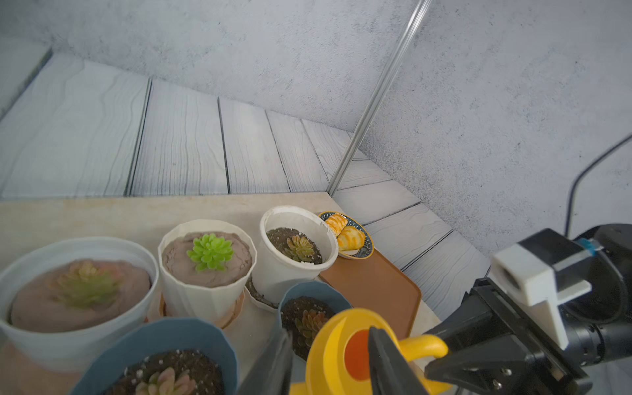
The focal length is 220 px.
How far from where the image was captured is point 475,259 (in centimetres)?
63.8

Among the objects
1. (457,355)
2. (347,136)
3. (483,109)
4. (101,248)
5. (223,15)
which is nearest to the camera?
(457,355)

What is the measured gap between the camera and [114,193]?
484mm

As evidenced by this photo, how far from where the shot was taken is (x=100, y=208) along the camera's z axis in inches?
17.70

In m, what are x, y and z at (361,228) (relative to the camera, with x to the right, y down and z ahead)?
(0.134, 0.065, 0.778)

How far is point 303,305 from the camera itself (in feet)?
1.26

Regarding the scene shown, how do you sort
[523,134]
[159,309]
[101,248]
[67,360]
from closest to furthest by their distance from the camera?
[67,360], [101,248], [159,309], [523,134]

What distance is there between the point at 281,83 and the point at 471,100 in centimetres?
52.4

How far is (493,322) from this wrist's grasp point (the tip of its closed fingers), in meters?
0.19

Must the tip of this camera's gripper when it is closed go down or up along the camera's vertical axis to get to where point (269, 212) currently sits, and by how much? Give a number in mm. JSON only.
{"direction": "up", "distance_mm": 45}

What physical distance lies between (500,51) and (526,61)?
0.204 ft

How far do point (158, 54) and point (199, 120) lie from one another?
0.427 ft

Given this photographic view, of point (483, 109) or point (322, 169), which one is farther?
point (322, 169)

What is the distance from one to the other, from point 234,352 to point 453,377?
0.739 feet

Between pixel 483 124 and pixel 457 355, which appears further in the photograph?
pixel 483 124

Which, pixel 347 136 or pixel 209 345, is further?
pixel 347 136

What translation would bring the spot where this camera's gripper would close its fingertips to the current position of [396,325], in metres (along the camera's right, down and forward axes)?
(0.186, 0.225, 0.470)

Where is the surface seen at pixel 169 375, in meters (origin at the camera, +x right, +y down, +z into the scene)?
(-0.173, 0.173, 0.246)

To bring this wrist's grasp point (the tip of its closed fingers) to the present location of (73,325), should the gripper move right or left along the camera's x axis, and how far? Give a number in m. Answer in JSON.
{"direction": "left", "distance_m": 0.258}

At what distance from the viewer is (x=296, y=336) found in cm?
33.6

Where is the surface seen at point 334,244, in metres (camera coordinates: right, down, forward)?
(0.024, 0.069, 0.463)

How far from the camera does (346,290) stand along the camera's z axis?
0.57m

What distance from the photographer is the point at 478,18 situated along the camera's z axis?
58.5cm

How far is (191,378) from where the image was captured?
25.9 centimetres

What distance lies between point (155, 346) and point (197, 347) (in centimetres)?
4.6

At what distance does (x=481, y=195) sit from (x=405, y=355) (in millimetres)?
585

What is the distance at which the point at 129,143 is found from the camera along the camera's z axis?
1.491ft
